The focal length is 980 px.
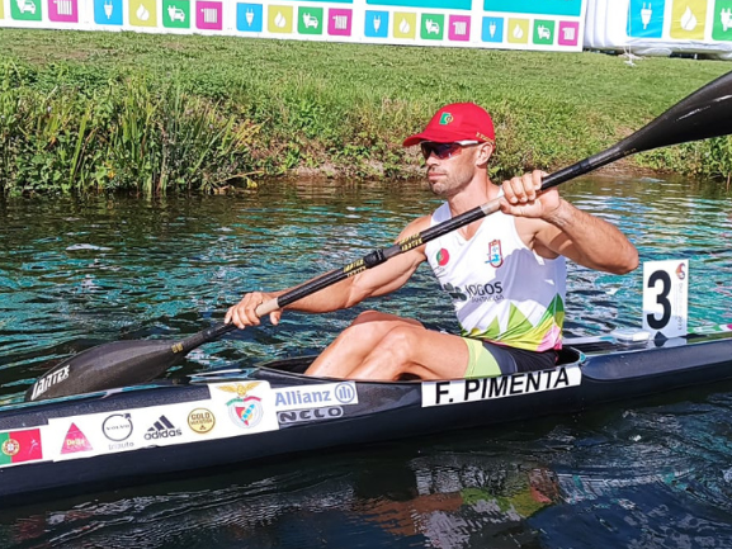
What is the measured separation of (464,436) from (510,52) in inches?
680

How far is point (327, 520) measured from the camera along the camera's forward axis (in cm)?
426

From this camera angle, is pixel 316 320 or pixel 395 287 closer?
pixel 395 287

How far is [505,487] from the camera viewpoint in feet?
15.3

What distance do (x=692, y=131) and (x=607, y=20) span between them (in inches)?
696

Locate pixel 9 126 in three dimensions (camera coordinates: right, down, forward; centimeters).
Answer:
(-419, -174, 1136)

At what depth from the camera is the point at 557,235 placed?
4752 mm

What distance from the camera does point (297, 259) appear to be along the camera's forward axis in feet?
29.9

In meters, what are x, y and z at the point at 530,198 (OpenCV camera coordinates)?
(0.75, -0.35, 4.52)

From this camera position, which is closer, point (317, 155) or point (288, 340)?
point (288, 340)

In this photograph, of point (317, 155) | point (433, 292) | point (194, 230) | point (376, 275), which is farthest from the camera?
point (317, 155)

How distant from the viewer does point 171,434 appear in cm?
448

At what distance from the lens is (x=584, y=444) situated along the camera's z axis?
17.1ft

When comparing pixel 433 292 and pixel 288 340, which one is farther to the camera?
pixel 433 292

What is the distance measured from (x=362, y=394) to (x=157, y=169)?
801cm

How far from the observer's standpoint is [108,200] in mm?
11717

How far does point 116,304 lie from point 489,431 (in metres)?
3.25

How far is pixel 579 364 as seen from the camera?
17.9 feet

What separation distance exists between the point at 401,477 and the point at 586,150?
1242 centimetres

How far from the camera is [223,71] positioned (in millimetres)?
16056

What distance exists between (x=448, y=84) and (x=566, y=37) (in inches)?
223

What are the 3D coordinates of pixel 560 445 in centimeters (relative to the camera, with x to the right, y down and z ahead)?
(102, 90, 519)

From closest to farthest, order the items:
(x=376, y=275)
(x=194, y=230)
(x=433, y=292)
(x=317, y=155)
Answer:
(x=376, y=275), (x=433, y=292), (x=194, y=230), (x=317, y=155)
